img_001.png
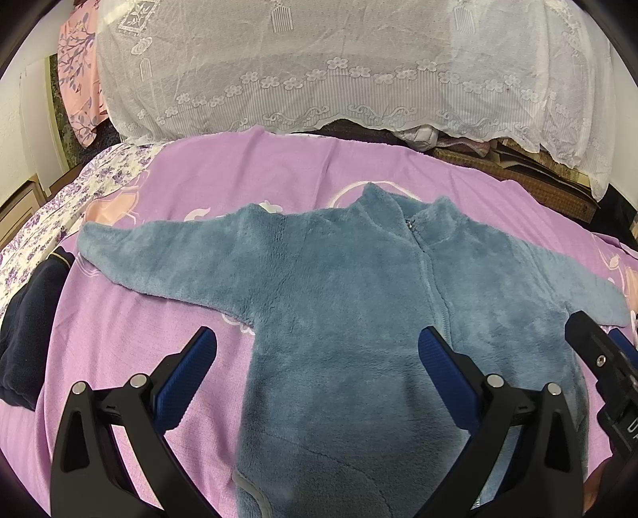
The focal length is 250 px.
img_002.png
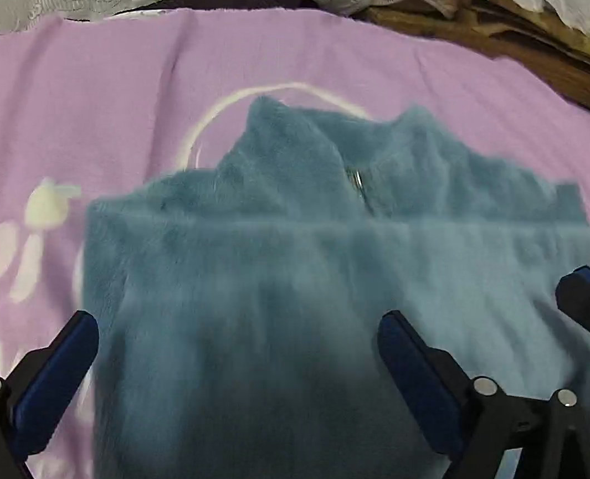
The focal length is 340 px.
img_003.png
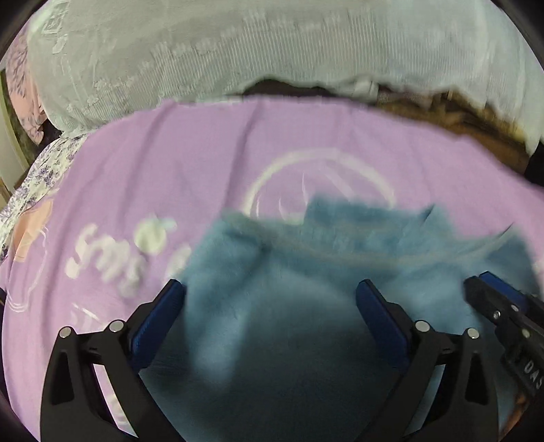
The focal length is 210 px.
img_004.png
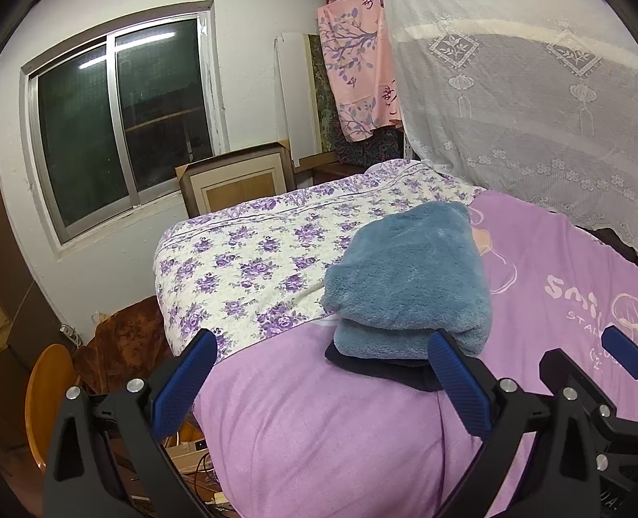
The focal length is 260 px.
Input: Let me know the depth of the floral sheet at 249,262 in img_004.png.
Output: Estimated at 48.3 cm.
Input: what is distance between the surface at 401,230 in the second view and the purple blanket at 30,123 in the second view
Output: About 27.9 cm apart.
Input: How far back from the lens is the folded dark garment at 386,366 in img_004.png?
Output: Its depth is about 26.3 cm.
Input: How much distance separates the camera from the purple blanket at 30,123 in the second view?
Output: Roughly 20.1 cm.
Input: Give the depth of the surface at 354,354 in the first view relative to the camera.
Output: Estimated at 18.1 cm.
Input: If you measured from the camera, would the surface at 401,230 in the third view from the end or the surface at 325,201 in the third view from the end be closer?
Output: the surface at 401,230 in the third view from the end
